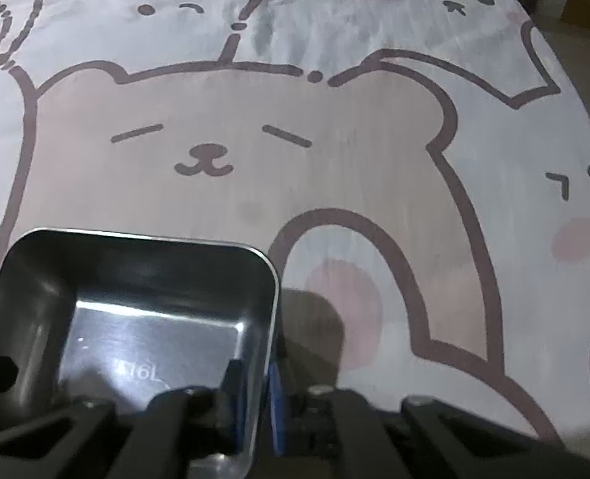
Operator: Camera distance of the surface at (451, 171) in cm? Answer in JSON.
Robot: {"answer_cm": 28.8}
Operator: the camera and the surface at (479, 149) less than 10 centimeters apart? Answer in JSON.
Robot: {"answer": false}
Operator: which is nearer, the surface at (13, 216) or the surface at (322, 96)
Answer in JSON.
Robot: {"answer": "surface at (13, 216)"}
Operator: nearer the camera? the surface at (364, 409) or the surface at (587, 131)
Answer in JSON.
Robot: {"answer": "surface at (364, 409)"}
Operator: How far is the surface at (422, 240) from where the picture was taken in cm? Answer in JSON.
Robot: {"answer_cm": 26.0}
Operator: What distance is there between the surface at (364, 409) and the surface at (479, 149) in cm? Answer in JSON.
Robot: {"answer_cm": 26.2}
